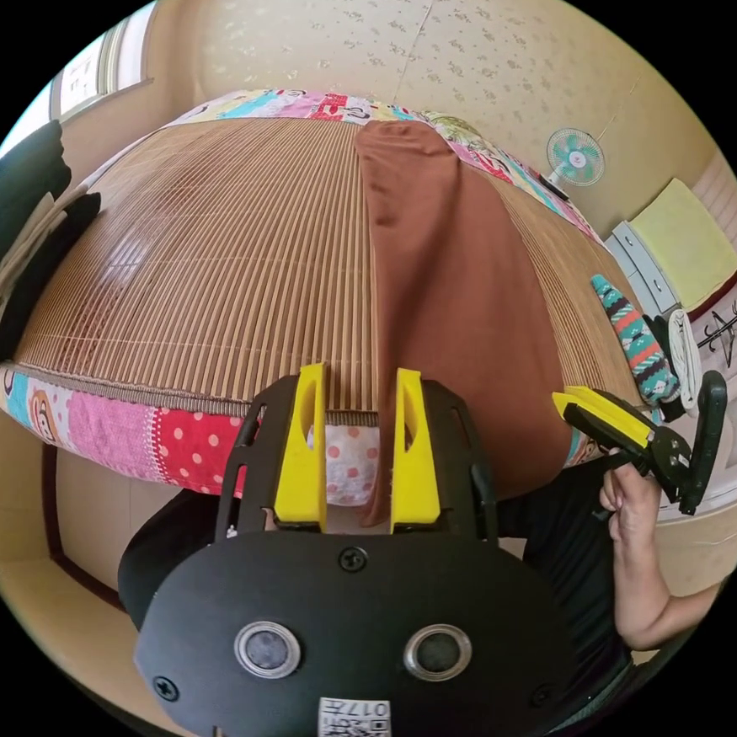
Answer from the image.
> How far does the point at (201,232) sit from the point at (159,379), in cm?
Just about 18.4 centimetres.
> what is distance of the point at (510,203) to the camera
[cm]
It's 50.1 centimetres away.
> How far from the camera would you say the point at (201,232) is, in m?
Close to 0.210 metres.
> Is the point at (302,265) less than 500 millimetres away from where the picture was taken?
yes
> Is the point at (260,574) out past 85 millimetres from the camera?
no
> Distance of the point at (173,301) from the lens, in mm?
I'd estimate 169 millimetres.
